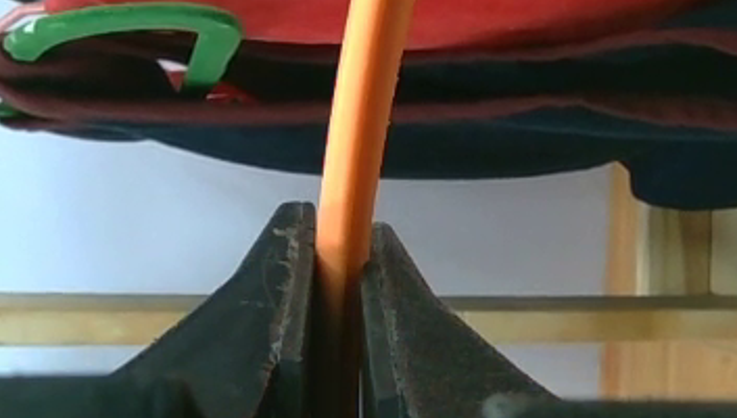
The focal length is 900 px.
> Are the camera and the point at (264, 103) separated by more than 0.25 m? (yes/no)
Yes.
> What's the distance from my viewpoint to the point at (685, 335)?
Approx. 0.473 m.
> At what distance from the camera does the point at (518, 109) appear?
Approx. 0.329 m.
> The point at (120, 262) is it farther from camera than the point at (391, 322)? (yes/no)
Yes.
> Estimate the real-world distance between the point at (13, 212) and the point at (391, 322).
Approx. 0.626 m.
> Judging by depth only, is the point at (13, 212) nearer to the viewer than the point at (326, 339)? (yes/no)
No.
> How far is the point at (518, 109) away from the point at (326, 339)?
Approx. 0.233 m.
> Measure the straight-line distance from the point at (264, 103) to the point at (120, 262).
Approx. 0.398 m.
